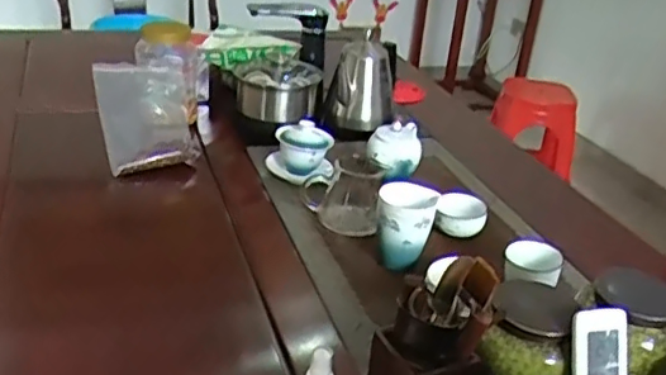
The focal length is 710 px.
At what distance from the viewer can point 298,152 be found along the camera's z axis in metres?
1.145

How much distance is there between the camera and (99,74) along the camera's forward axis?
1202mm

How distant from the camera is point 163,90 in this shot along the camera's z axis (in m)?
1.249

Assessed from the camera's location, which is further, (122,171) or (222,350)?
(222,350)

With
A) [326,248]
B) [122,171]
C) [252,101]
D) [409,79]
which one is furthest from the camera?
[409,79]

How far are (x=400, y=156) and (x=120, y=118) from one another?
0.479m

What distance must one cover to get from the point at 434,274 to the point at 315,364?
0.342 metres

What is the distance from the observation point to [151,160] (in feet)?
3.705

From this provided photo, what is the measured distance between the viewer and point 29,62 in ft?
5.021

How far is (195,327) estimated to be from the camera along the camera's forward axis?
5.743 ft

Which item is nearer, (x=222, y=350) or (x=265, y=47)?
(x=265, y=47)

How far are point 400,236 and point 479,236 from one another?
20.5 cm

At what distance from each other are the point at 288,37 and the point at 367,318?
28.14 inches

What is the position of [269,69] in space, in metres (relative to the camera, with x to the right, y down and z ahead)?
(-0.122, -0.225, 1.349)

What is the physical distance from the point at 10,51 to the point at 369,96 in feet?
2.815

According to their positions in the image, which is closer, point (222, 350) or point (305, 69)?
point (305, 69)

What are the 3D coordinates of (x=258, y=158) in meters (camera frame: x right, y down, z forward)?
(-0.128, -0.049, 1.222)

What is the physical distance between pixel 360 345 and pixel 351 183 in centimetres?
29.5

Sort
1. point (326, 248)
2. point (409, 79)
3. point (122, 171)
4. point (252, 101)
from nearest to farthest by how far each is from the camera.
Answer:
1. point (326, 248)
2. point (122, 171)
3. point (252, 101)
4. point (409, 79)

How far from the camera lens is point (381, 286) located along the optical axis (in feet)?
3.117

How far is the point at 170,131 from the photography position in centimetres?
127.8

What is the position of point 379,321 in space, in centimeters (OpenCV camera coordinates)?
(5.7, 16.6, 87.9)

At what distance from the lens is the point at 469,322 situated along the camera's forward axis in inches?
24.51
